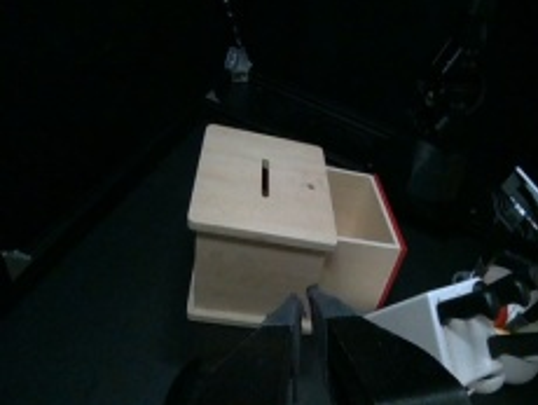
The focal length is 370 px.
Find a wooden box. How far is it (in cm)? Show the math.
Location: (260, 216)
Opposite edges: (187, 218), (334, 248)
Span in pixels = √((334 - 187)² + (248 - 218)²) = 150 px
Actual span ≈ 13.3 cm
Depth = focal length · actual span / span in pixels = 370 · 13.3 / 150 = 32.8 cm
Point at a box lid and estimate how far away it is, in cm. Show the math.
Location: (249, 183)
Opposite edges: (196, 176), (328, 197)
Span in pixels = √((328 - 196)² + (197 - 176)²) = 134 px
Actual span ≈ 13.2 cm
Depth = focal length · actual span / span in pixels = 370 · 13.2 / 134 = 36.4 cm
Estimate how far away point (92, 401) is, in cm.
33.1
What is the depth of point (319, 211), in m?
0.362
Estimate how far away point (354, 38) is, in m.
0.706
